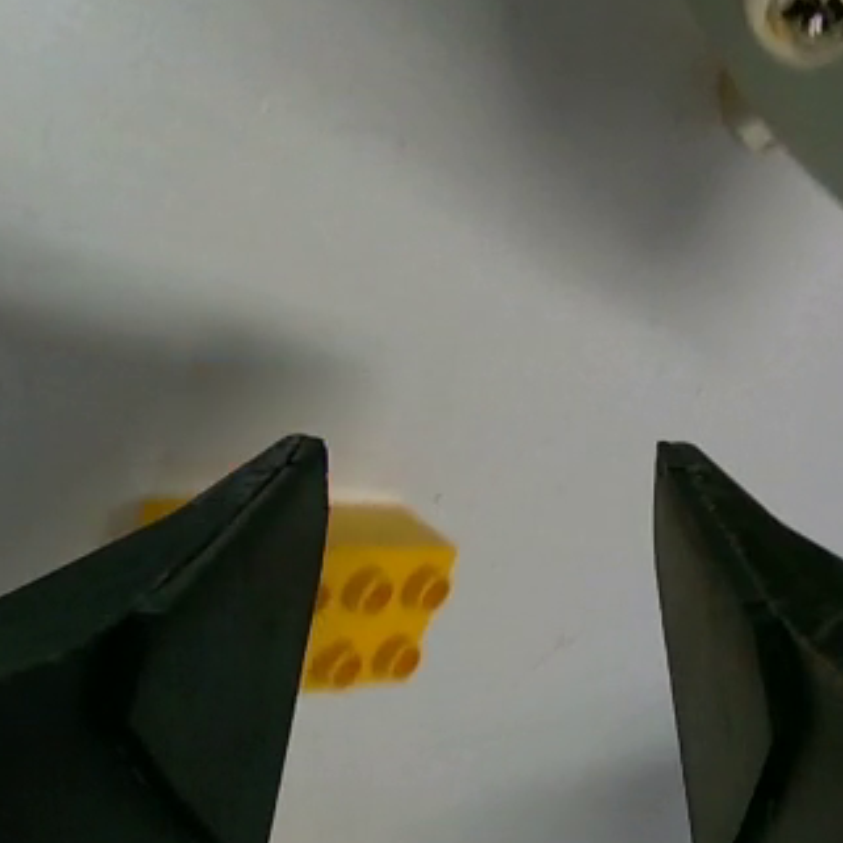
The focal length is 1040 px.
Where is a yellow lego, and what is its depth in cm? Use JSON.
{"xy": [389, 565], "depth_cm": 19.9}
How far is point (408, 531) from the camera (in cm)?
21.3
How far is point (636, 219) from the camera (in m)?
0.247
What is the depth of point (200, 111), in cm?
15.6
